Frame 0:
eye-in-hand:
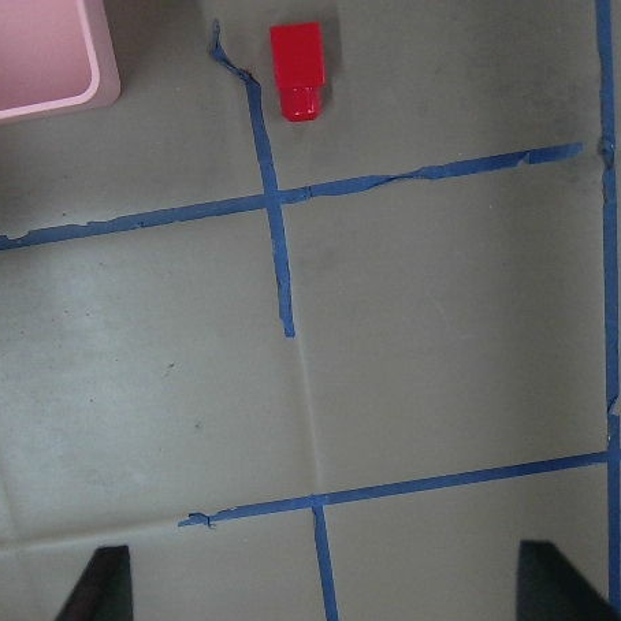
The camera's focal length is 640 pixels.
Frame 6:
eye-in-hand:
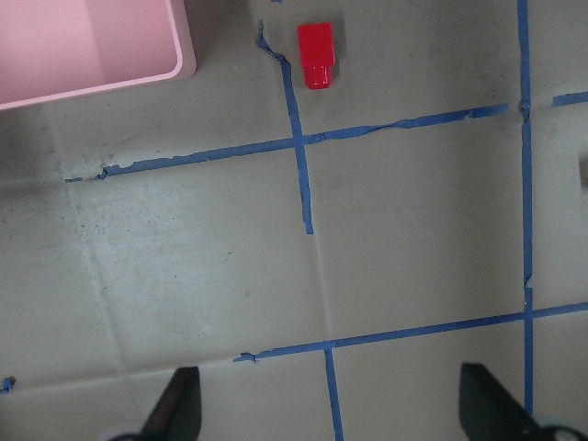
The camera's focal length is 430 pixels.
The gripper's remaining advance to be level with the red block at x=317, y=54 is 26.3 centimeters.
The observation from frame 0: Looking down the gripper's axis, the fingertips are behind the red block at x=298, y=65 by 26.5 centimeters.
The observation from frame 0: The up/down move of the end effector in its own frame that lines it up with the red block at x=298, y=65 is 19.5 centimeters up.
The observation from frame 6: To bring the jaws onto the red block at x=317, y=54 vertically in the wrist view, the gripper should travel 18.5 centimeters up.
